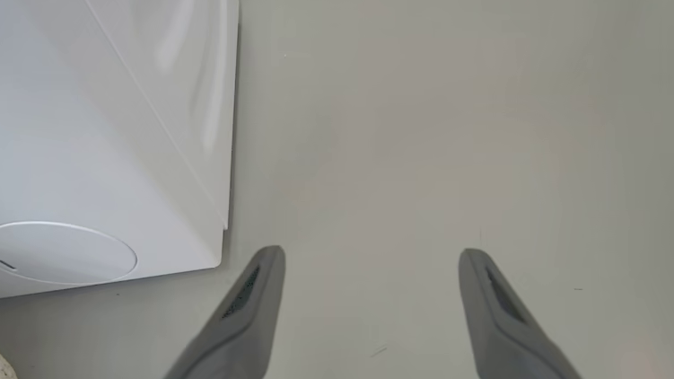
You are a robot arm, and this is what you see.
From the camera's point of view, which is nearer: pixel (x=645, y=145) or the round cap at pixel (x=56, y=252)?
Answer: round cap at pixel (x=56, y=252)
What is the depth value of pixel (x=597, y=333) (millimetres)? Digits only.
Answer: 332
Say how far pixel (x=153, y=250) is from the round cap at pixel (x=56, y=252). (in millimetres) Digits only.
Answer: 68
what depth is pixel (x=153, y=250) at
(in millimetres) Digits only.
Answer: 347
